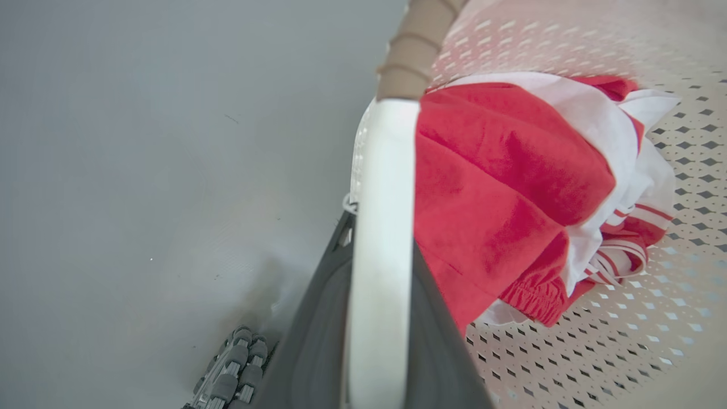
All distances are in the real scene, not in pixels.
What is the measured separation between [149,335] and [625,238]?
53.2 centimetres

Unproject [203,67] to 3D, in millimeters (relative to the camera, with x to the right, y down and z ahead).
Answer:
(-188, -151, 323)

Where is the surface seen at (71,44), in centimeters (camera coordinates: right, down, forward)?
(-32.8, -17.0, 29.0)

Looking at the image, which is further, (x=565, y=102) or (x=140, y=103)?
(x=140, y=103)

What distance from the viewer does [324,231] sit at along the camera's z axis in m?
0.387

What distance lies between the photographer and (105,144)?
0.312 meters

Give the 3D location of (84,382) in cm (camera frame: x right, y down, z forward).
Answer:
(-39.5, 26.8, 36.2)

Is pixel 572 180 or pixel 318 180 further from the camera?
pixel 318 180

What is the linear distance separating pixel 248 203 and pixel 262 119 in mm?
109

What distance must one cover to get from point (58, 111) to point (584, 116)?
49.2 cm

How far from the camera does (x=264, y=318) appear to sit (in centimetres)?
39.1

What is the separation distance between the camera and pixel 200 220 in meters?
0.349

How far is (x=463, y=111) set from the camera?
0.414ft

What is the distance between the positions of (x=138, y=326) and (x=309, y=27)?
0.448 m

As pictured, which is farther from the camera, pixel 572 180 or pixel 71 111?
pixel 71 111

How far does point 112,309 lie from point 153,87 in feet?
0.940

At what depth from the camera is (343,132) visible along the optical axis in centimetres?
36.6

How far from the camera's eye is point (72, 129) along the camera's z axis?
30.3 cm

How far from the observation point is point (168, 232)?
342 millimetres

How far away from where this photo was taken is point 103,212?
1.053 ft

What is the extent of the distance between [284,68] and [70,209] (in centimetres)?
30.9
